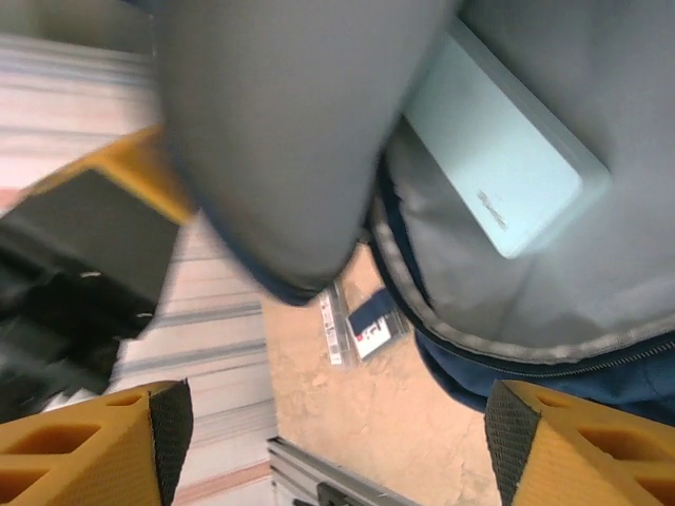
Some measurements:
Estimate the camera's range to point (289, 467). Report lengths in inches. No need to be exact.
Roughly 27 inches.
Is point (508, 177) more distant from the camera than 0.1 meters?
Yes
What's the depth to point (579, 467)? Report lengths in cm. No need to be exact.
I'd estimate 6 centimeters.
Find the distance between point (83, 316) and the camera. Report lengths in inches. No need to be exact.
It's 6 inches away.
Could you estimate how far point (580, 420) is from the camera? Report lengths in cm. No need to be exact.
I'd say 7 centimeters.
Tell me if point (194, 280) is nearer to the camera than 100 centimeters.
Yes
